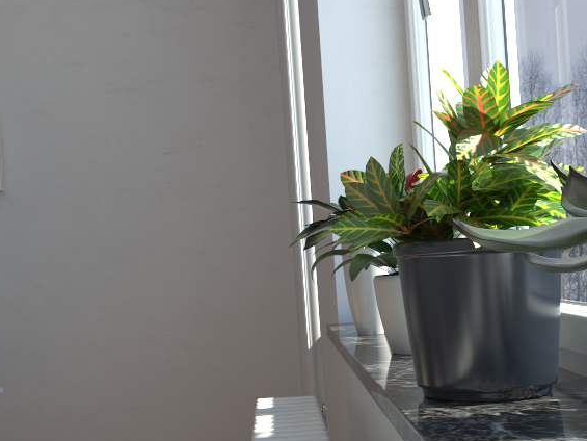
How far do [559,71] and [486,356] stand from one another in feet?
1.62

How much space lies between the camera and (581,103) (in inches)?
49.1

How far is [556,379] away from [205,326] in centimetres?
250

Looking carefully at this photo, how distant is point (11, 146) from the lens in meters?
3.49

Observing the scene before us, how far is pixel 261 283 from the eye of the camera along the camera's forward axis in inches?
137

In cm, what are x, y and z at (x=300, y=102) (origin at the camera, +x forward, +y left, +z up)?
(232, -2, 29)

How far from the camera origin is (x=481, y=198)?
1.05 m

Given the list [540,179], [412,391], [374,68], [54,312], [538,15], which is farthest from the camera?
[54,312]

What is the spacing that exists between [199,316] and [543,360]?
2.52 metres

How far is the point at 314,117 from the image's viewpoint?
2.92 metres

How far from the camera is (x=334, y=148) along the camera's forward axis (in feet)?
7.92

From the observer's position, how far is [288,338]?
348 centimetres

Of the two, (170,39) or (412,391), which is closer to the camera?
(412,391)

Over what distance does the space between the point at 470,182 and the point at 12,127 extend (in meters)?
2.78

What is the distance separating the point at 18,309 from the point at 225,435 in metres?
0.93

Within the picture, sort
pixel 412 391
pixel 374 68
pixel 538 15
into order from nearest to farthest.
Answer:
1. pixel 412 391
2. pixel 538 15
3. pixel 374 68

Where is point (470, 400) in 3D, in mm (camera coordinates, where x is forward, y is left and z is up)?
(1040, -197, -202)

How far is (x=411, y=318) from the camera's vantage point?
1.09 metres

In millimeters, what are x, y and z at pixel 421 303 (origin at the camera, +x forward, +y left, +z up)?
(1062, -145, -95)

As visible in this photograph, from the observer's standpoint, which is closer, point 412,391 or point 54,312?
point 412,391

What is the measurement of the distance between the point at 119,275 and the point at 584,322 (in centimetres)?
253

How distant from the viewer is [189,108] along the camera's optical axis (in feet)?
11.5

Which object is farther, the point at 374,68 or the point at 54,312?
the point at 54,312
